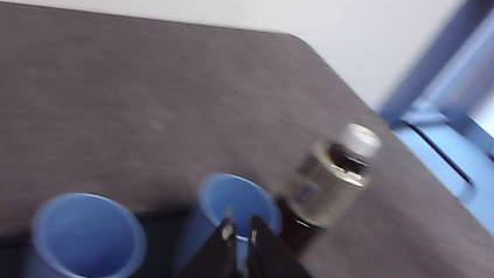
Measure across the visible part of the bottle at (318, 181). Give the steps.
Actual size: about 6.6 cm
Edges: (300, 167), (349, 205)
Size in pixels = sqrt((349 - 300)^2 + (205 - 167)^2) = 62 px
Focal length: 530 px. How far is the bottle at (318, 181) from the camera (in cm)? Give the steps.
Depth = focal length * actual size / size in pixels = 530 * 6.6 / 62 = 56.4 cm
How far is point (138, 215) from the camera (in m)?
0.606
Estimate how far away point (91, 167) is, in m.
0.630
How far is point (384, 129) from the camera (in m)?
1.111
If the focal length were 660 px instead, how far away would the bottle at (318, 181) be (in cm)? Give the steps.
Depth = focal length * actual size / size in pixels = 660 * 6.6 / 62 = 70.3 cm
